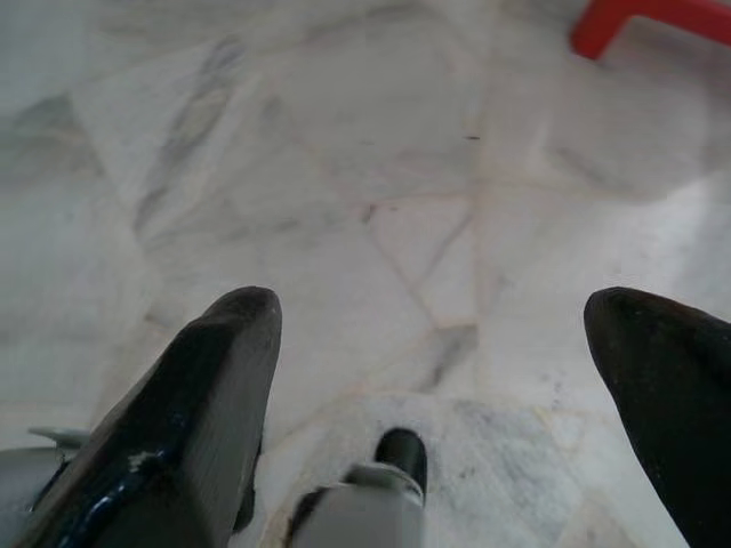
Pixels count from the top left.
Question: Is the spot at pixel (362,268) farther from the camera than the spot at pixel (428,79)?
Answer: No

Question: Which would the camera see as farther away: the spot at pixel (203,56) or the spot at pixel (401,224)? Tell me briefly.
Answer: The spot at pixel (203,56) is further.

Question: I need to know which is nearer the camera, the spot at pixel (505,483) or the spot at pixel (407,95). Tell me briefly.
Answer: Pretty sure it's the spot at pixel (505,483).

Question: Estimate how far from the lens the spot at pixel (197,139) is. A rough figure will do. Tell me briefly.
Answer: The depth is 80cm.

